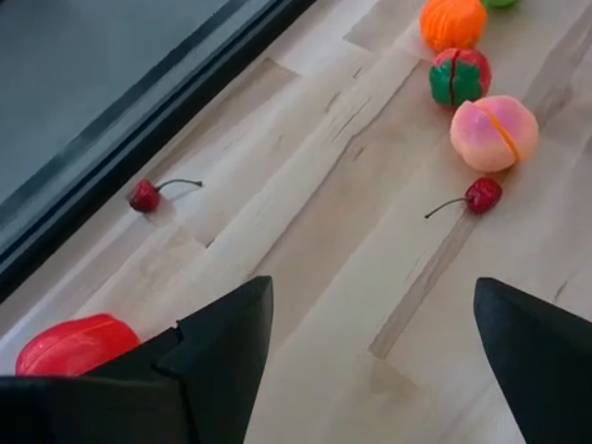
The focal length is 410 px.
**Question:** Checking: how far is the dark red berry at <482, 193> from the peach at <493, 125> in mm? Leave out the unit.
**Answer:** 44

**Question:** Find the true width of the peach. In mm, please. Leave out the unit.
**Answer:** 55

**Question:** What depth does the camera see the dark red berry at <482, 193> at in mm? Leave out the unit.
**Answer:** 267

